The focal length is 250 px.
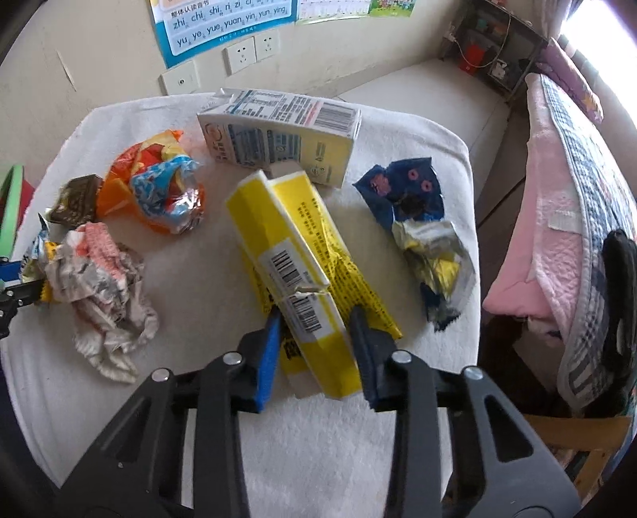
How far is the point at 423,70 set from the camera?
1.134m

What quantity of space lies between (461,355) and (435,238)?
10.0cm

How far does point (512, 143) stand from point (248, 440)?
117.4cm

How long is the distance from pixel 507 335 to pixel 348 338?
28.1 centimetres

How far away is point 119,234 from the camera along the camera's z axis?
0.154 meters

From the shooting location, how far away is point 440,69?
3.936 feet

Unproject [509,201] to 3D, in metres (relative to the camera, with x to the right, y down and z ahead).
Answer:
(0.428, -0.107, 0.412)

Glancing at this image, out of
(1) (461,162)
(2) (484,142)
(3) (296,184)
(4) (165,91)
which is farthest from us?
(2) (484,142)

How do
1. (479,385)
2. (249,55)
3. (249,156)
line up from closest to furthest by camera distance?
(479,385) < (249,156) < (249,55)

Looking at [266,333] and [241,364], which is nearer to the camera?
[241,364]

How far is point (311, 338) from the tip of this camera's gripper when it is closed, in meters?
0.025

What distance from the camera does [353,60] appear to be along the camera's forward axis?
794 millimetres

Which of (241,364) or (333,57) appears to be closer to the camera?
(241,364)

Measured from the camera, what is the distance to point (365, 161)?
0.633ft

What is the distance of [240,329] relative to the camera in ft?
0.459

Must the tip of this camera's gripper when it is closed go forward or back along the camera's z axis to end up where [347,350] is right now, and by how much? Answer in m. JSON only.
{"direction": "back", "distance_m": 0.024}

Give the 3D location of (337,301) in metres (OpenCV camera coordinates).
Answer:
(0.009, 0.024, 0.114)

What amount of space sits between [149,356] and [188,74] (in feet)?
1.926

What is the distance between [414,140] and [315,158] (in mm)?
117

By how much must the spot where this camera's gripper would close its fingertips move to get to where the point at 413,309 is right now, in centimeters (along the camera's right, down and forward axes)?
(6.3, 0.4, 2.3)

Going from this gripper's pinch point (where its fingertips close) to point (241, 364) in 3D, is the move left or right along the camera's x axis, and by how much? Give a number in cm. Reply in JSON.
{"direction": "left", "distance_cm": 2.6}

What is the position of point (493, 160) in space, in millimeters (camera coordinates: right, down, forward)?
(825, -418, 873)

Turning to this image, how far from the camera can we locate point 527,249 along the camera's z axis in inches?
8.96

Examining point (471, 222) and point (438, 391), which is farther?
point (471, 222)

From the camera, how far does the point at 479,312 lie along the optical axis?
0.156 meters

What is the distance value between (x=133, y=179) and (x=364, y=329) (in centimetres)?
15.2

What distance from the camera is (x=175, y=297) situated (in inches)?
5.62
